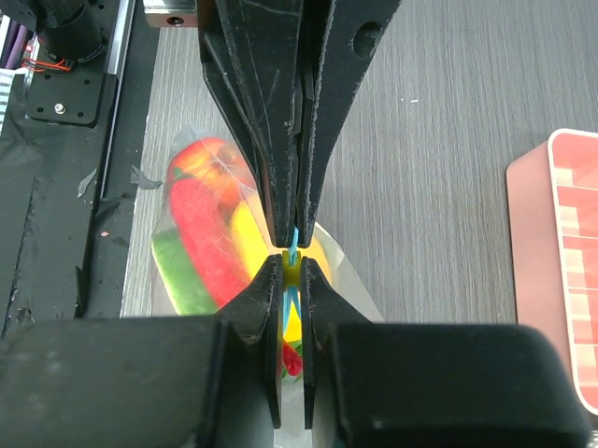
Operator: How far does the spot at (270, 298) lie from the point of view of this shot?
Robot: 9.9 centimetres.
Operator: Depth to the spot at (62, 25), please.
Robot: 34.4 centimetres.
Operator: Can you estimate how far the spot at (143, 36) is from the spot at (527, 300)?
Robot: 56.2 centimetres.
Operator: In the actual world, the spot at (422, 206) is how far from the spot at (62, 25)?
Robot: 43.0 centimetres.
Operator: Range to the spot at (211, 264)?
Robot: 25.2 centimetres.
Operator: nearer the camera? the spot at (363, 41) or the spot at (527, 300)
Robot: The spot at (363, 41).
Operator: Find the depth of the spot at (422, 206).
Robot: 45.8 centimetres.
